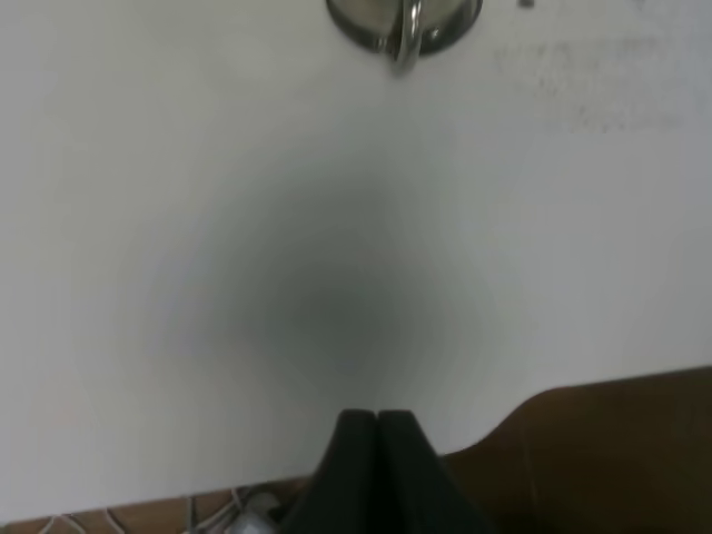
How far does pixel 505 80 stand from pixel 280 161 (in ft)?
0.392

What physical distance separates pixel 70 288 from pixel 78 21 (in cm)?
13.8

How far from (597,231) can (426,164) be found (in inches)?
3.44

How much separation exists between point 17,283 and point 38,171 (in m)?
0.055

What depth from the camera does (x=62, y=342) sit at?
0.315 meters

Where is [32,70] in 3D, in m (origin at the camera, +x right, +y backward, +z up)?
(-0.161, -0.344, 0.097)

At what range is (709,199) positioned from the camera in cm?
32.8

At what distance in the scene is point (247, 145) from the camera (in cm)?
33.3

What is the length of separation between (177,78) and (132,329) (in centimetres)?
12.6

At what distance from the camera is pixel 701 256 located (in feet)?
1.052

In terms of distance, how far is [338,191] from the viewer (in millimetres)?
328

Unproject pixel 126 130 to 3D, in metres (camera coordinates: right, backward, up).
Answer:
(-0.111, -0.334, 0.065)

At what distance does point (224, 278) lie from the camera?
321mm

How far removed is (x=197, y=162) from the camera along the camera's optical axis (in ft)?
1.087

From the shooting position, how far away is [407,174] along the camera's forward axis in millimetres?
329

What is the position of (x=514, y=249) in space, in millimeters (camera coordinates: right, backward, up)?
(76, -320, 6)

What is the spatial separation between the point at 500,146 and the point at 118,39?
0.199 m

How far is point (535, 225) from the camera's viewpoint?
12.66 inches
